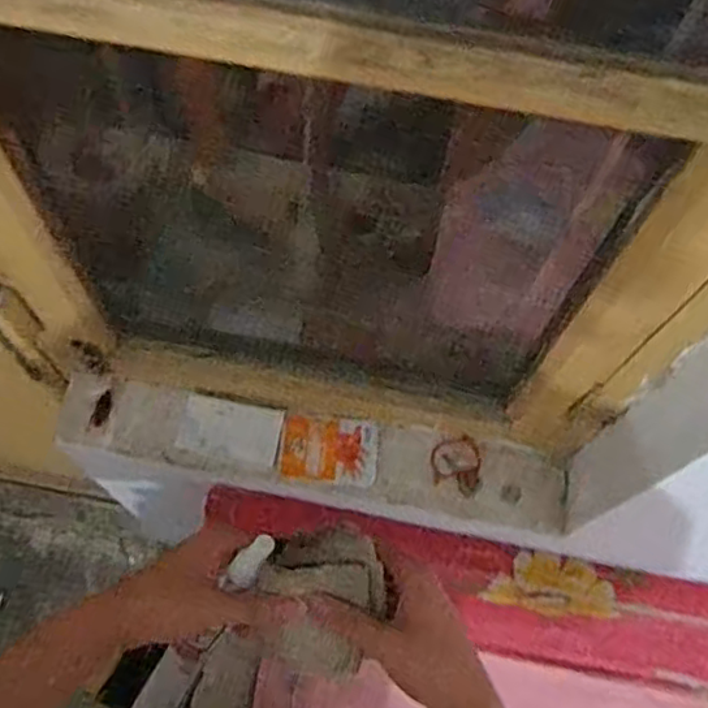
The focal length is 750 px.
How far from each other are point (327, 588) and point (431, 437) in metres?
0.262

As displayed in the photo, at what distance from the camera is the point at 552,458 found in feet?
2.438

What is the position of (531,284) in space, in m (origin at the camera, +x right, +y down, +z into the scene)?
(0.171, -0.067, 0.724)

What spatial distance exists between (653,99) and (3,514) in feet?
4.848

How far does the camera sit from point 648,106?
331 mm

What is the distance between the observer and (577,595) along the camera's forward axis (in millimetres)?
823

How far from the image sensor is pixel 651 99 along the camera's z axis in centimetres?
32.9

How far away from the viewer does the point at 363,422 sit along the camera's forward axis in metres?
0.762

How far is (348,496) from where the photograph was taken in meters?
0.744

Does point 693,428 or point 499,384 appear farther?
point 499,384

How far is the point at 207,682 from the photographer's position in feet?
3.593

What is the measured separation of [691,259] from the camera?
1.376 ft

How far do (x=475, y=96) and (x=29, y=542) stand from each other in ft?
4.678

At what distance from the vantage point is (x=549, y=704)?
1.099m

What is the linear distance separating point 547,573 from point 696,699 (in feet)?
1.398

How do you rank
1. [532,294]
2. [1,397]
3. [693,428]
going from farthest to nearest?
1. [1,397]
2. [532,294]
3. [693,428]

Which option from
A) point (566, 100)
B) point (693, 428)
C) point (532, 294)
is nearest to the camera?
point (566, 100)

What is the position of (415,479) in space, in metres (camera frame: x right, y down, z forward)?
(0.061, 0.124, 0.744)

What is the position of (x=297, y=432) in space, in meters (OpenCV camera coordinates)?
(-0.057, 0.079, 0.756)

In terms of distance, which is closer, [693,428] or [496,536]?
[693,428]

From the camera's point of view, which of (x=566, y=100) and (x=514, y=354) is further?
(x=514, y=354)

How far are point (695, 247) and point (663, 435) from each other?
0.193m

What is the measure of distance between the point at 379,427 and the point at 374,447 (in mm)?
20
